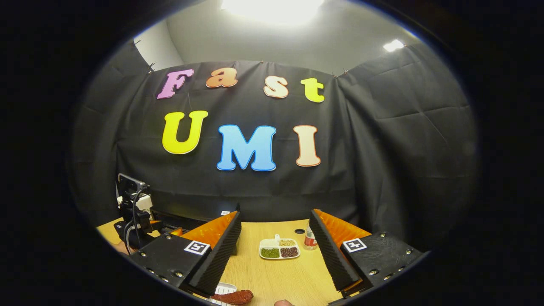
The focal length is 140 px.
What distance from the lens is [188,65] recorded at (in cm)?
76.2

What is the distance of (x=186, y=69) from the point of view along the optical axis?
0.753m

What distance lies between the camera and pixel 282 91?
2.896 ft

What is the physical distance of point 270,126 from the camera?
0.815m

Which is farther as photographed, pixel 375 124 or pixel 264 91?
pixel 264 91

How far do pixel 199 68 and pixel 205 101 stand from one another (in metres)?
0.450

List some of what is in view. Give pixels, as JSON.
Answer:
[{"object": "table", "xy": [276, 276]}]

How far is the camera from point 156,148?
25.98 inches

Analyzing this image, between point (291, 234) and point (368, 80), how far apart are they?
1271 millimetres

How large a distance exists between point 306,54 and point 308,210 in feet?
6.166

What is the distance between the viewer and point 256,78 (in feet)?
2.838

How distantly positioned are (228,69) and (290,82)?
20.15 inches

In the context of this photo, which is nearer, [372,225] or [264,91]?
[372,225]

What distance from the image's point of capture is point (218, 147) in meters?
0.745

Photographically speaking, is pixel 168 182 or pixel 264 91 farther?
pixel 264 91

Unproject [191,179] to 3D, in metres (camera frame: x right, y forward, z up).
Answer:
(-0.486, 0.694, -0.161)

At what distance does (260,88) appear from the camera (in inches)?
33.54

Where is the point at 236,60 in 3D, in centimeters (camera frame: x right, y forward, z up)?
(-31.3, 87.5, 92.7)
